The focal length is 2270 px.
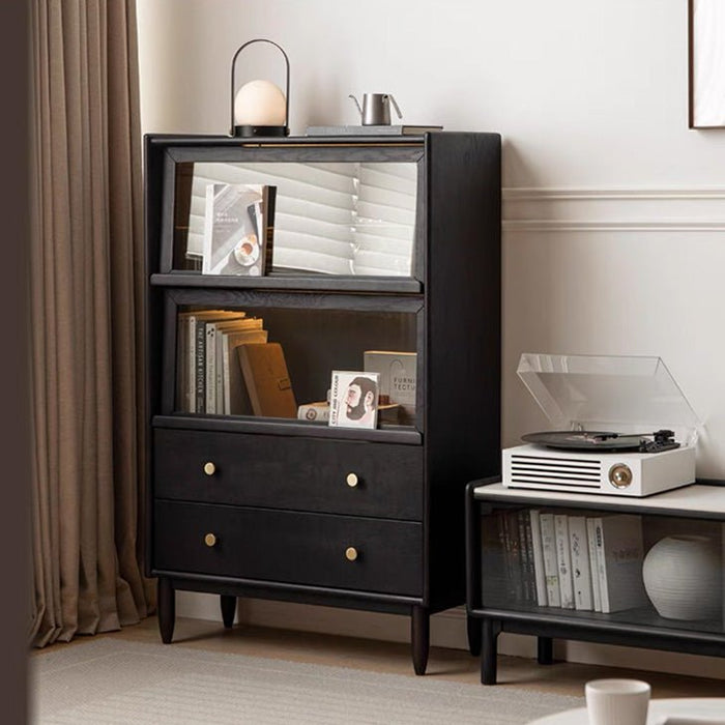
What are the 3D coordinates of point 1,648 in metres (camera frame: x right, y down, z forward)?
(-0.04, 0.03, 0.23)

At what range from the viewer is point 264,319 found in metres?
6.10

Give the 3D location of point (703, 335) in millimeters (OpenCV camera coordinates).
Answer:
(859, -69, 5712)

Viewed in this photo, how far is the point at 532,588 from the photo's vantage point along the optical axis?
5.49 metres

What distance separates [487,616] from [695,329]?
2.97 ft

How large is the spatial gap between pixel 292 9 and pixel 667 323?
5.35 feet

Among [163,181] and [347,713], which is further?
[163,181]

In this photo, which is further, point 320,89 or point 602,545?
point 320,89

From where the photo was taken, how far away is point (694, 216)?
223 inches

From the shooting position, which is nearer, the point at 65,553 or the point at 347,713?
the point at 347,713

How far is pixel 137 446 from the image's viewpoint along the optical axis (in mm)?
6921

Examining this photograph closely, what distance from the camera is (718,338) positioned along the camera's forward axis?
5677 millimetres

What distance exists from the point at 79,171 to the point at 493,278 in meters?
1.30

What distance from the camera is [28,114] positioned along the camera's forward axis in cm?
26

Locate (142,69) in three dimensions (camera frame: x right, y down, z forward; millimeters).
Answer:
(-689, -916, 7105)

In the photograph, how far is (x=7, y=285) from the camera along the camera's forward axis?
23cm

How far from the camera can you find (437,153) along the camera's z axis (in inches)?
221

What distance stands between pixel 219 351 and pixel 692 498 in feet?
5.05

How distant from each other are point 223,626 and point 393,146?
1877 millimetres

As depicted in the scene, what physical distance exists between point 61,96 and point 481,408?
1.50 metres

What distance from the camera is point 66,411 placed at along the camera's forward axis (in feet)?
21.2
